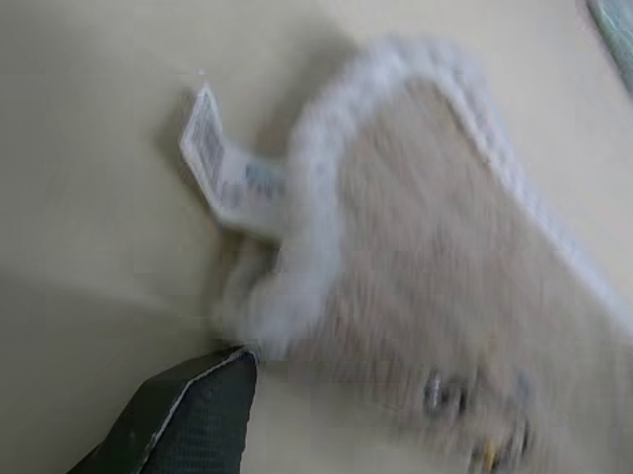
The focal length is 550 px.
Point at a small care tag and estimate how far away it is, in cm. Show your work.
Pixel: (243, 185)
Opposite edges: (186, 124), (283, 230)
Apparent size = √((283 − 186)² + (230 − 124)²) = 144 px
Real size ≈ 2.4 cm
Depth = focal length × real size ÷ apparent size = 550 × 2.4 ÷ 144 = 9.2 cm
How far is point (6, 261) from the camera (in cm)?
7.2
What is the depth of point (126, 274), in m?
0.084
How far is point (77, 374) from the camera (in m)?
0.075
